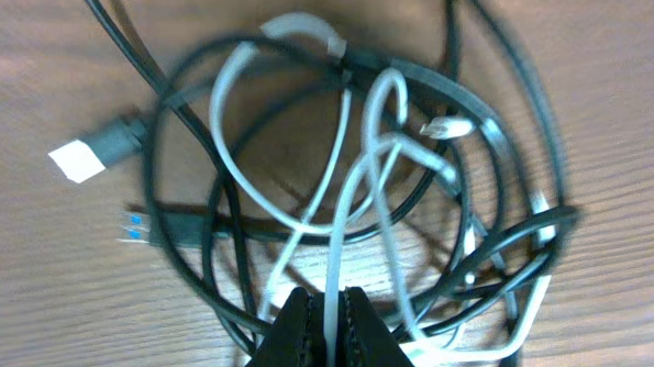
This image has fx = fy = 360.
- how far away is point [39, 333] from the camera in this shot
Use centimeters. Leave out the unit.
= 15
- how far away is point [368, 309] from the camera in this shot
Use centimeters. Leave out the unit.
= 8
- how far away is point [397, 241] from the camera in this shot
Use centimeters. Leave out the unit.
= 16
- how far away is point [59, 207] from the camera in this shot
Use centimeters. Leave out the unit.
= 15
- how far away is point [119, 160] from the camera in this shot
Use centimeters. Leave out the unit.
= 15
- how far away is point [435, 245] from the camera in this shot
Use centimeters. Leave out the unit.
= 16
